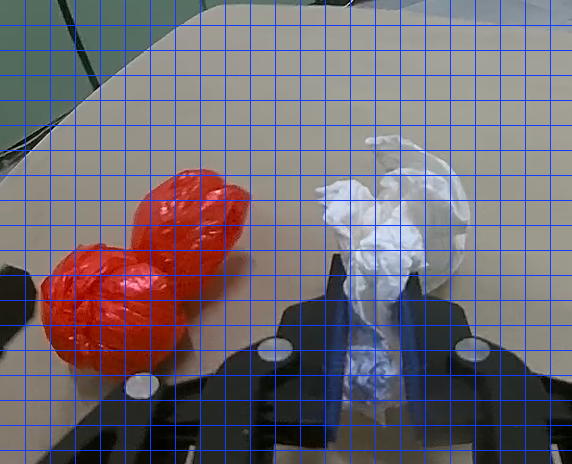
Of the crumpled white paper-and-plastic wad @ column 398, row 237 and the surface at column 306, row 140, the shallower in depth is the crumpled white paper-and-plastic wad @ column 398, row 237.
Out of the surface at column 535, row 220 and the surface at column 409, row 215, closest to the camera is the surface at column 409, row 215.
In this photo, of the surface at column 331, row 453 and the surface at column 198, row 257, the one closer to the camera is the surface at column 331, row 453.
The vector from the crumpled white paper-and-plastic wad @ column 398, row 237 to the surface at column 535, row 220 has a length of 0.086 metres.
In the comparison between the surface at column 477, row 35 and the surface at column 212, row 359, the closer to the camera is the surface at column 212, row 359.
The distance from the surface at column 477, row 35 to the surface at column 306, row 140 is 0.160 metres.
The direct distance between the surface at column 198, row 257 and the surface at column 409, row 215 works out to 0.077 metres.
